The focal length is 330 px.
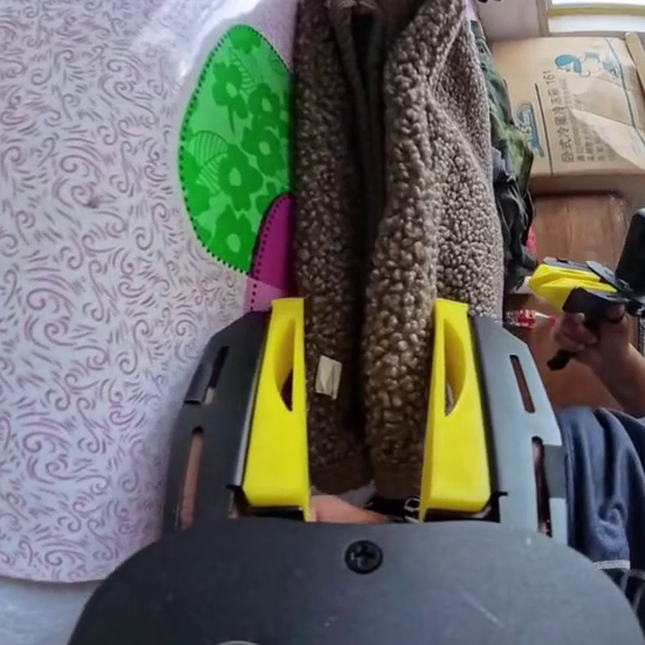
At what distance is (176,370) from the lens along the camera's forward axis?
0.11 m

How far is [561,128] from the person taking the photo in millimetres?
1059

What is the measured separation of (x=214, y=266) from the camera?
125 mm

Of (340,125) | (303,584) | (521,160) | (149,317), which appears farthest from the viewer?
(521,160)

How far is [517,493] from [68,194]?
13.7 cm

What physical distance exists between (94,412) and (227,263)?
7.5cm

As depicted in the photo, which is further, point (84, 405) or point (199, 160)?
point (199, 160)

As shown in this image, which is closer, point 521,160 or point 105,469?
point 105,469

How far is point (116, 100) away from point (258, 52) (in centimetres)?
8.5

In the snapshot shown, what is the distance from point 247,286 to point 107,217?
0.219 ft

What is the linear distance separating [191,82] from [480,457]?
15.8 cm

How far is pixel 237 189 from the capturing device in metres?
0.13

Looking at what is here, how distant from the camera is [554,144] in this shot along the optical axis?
3.528 ft

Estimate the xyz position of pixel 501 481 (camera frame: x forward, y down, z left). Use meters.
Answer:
(0.062, 0.036, -0.039)

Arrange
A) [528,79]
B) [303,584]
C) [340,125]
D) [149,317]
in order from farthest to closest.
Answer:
[528,79]
[340,125]
[149,317]
[303,584]

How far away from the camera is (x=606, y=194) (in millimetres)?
1003

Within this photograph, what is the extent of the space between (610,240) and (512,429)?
1489 mm

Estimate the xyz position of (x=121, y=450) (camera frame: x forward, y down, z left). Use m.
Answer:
(0.091, 0.041, 0.065)

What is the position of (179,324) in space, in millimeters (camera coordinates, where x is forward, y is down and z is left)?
(111, 1, 51)

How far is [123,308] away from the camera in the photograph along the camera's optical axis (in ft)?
0.31

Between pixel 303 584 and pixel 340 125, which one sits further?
pixel 340 125

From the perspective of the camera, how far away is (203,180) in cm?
11.6

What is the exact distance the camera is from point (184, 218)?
0.363 feet
